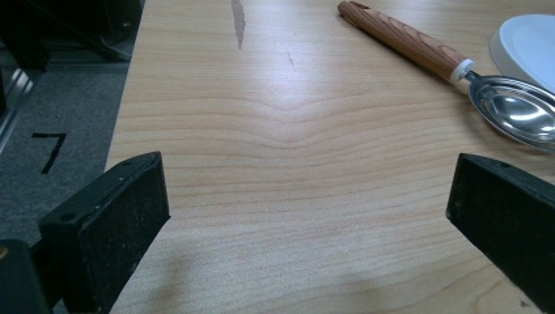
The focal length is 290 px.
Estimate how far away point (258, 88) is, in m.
0.177
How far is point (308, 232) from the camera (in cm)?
12.2
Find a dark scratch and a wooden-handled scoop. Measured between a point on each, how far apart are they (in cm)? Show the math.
Dark scratch: pixel (237, 33), depth ≈ 21.5 cm
Wooden-handled scoop: pixel (436, 56), depth ≈ 20.0 cm
Offset across the image ≈ 14.5 cm
Depth offset = 21.5 - 20.0 = 1.5 cm
Distance = sqrt(offset across the image^2 + depth offset^2) = sqrt(14.5^2 + 1.5^2) = 14.6 cm
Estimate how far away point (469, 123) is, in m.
0.181
